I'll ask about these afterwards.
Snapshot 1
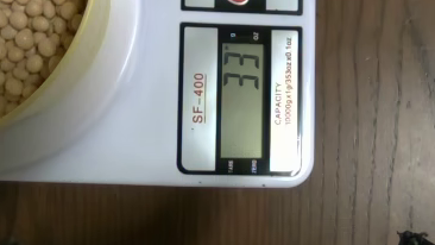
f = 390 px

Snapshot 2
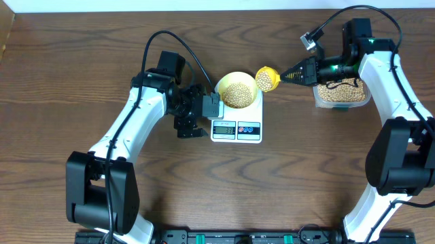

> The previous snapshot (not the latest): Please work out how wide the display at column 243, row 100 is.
0.8 inches
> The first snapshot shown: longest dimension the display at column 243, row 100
2.1 inches
